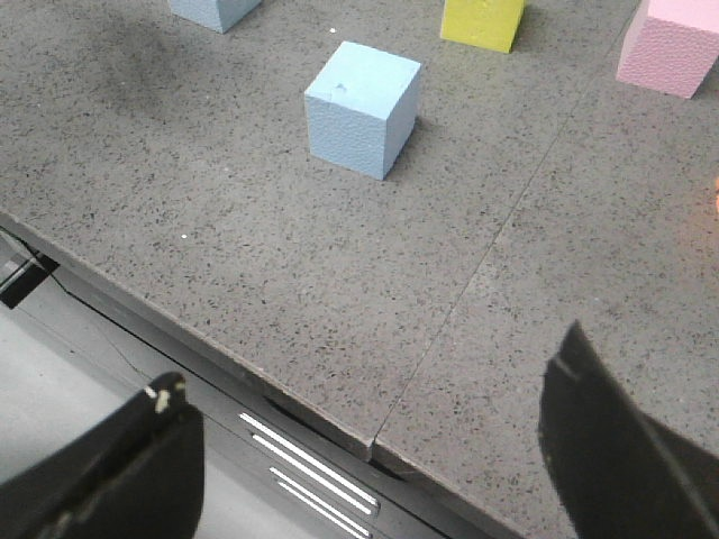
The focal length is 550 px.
[request] The surface at [193, 238] is how far from the camera (cm)? Digits only.
[reply] 37.2
[request] depth of the surface at [695, 294]
Answer in cm. Digits only.
[reply] 35.2
[request] Report the depth value at the surface at [193, 210]. Answer in cm. Digits only.
[reply] 38.5
[request] Please report how much more distance separates the camera from the surface at [37, 355] than from the surface at [602, 81]. Answer in cm. Digits only.
[reply] 72.7
[request] i need the depth for the surface at [469, 156]
Answer in cm. Digits only.
[reply] 41.5
[request] From where this photo was taken, how far away is the surface at [546, 210] (cm)? Digits only.
[reply] 38.7
